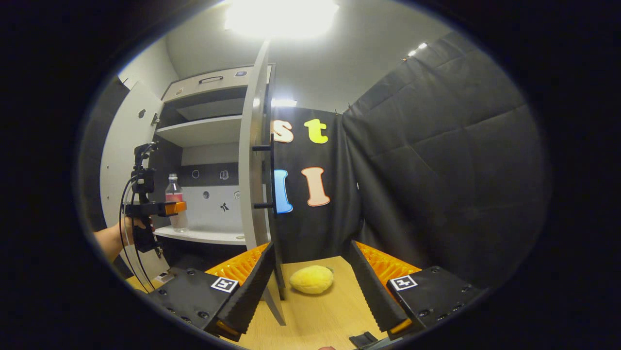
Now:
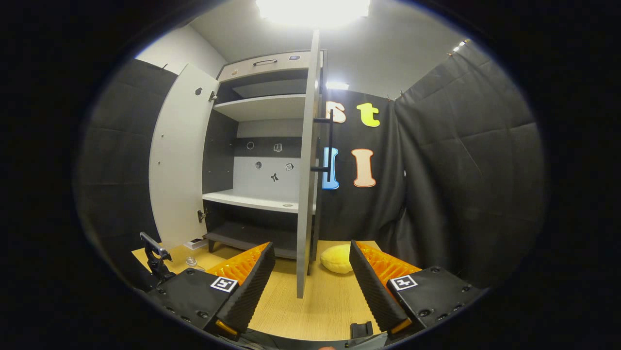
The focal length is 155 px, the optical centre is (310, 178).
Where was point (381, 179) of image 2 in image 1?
[335, 195]
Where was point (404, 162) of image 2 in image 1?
[356, 175]
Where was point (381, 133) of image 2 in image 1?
[330, 149]
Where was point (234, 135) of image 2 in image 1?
[179, 163]
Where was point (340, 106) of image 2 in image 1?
[287, 125]
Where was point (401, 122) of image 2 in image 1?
[350, 135]
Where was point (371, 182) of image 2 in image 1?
[325, 199]
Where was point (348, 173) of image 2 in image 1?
[300, 193]
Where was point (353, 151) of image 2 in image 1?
[303, 171]
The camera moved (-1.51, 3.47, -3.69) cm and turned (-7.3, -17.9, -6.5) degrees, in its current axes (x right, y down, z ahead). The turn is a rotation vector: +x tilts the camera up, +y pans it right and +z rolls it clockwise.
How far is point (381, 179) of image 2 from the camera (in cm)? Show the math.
Same point in image 1: (335, 195)
Lens distortion: small
Corrected for the turn = (335, 195) rotated by (7.3, 17.9, 6.5) degrees = (387, 182)
Disparity in x = 387 − 381 = 6 px, too small to triangulate
Depth by eye ≈ 102.5 cm
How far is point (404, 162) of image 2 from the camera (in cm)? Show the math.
Same point in image 1: (356, 175)
Lens distortion: too large to triangulate
Depth by eye ≈ 98.8 cm
